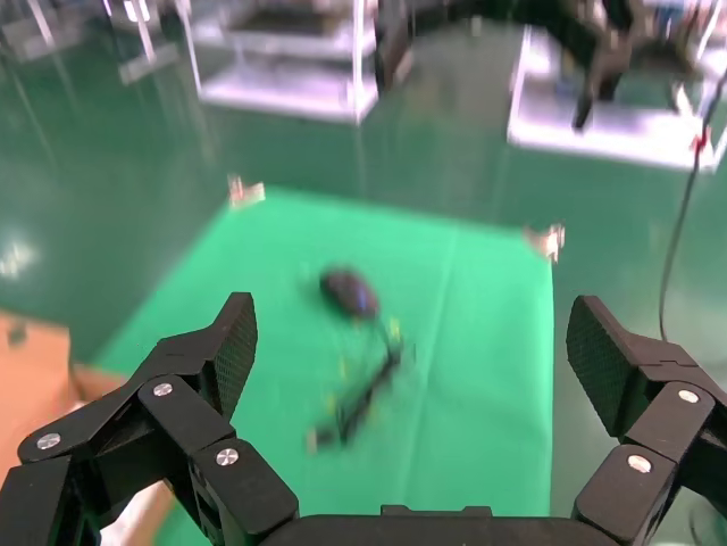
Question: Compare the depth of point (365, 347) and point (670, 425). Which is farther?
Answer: Point (365, 347)

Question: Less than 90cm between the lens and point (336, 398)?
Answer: Yes

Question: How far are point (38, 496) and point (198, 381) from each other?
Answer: 3.9cm

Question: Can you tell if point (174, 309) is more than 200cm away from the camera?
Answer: No

